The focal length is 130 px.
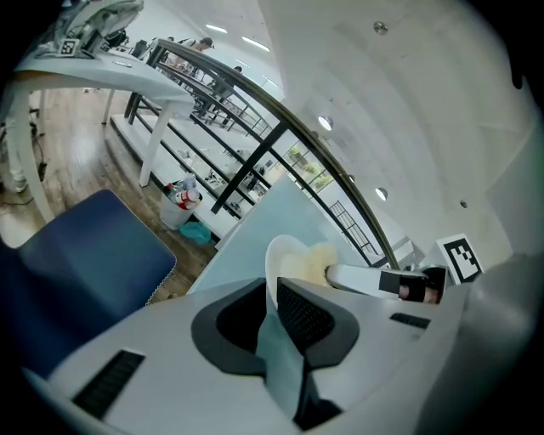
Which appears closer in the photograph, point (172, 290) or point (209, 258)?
point (172, 290)

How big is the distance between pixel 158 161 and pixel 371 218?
5.960 ft

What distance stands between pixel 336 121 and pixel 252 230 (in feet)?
20.26

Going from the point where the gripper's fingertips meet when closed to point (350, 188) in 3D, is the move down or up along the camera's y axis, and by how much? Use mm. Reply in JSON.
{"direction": "up", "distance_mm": 230}

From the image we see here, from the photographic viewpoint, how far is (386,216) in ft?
13.51

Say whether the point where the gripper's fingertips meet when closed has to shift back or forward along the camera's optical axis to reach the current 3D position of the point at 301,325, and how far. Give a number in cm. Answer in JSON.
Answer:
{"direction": "back", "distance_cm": 3.9}

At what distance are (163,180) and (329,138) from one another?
707.0 centimetres

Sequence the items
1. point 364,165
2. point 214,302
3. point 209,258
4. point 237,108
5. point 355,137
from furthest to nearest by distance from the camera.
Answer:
point 364,165, point 355,137, point 237,108, point 209,258, point 214,302

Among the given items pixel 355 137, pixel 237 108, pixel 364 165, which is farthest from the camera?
pixel 364 165

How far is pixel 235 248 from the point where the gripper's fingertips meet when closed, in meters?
0.06

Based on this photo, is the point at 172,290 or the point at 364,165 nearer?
the point at 172,290

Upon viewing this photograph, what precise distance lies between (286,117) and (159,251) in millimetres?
847

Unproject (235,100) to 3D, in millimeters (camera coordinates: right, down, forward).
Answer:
(-978, -3107, 2708)

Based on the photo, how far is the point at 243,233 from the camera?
16.7cm

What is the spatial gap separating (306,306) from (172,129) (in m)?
1.28

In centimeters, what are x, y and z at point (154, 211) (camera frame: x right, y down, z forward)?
(-87.0, -2.9, 76.3)

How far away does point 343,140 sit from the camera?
482.2 centimetres

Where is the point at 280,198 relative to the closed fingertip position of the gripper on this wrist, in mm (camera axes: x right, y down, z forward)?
(19, -103, 252)

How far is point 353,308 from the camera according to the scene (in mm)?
52

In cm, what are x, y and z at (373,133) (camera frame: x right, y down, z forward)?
(339.9, -274.2, 318.3)

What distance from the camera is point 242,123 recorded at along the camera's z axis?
2.266 ft

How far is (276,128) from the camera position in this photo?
0.67 metres

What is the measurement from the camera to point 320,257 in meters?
0.14

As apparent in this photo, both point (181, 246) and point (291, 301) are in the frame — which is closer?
point (291, 301)

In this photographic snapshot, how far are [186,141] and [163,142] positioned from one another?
0.954 ft

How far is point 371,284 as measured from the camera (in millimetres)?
98

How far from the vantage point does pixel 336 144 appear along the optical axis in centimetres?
550.2
